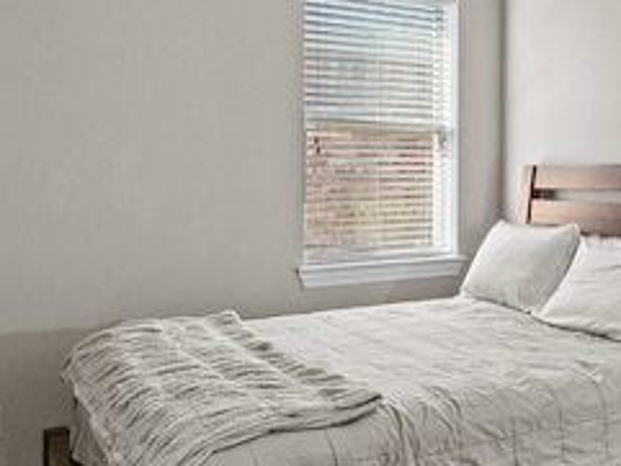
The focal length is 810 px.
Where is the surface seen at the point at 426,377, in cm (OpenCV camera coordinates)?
(33, 40, 225)

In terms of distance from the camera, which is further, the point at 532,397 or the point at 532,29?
the point at 532,29

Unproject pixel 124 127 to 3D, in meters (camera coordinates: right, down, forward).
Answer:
(-0.70, -0.43, 3.45)

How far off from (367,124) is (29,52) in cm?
143

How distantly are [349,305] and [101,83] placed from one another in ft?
4.71

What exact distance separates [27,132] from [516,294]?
6.46 ft

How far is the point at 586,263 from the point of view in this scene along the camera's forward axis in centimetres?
290

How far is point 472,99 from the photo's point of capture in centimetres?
410

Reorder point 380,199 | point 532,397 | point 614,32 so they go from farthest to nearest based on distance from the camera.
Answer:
point 380,199 > point 614,32 > point 532,397

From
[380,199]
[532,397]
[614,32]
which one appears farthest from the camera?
[380,199]

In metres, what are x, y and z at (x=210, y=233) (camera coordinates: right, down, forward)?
(-0.39, -0.01, 3.61)

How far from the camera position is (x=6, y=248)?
3.32m

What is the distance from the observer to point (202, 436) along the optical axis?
1828 mm

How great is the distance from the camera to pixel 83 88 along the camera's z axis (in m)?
3.38

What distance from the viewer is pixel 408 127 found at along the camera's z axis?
3999mm

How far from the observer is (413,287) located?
4028 millimetres

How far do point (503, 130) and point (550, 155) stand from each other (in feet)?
1.38

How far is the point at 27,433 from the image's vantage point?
340cm

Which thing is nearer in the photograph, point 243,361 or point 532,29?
point 243,361

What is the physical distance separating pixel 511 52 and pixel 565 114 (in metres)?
0.55

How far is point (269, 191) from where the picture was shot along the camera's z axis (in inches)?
146

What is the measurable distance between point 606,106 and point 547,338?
1.29 m
